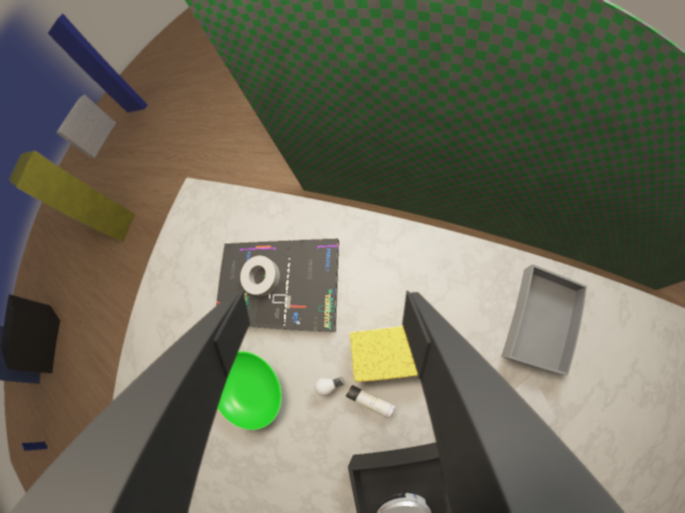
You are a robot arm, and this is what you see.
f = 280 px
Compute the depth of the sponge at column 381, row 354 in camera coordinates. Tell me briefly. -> About 35.2 cm.
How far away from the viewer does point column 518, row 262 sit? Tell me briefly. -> 38.6 cm.
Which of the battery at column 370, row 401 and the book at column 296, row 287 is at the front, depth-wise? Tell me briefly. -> The battery.
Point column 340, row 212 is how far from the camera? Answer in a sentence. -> It's roughly 46.9 cm from the lens.
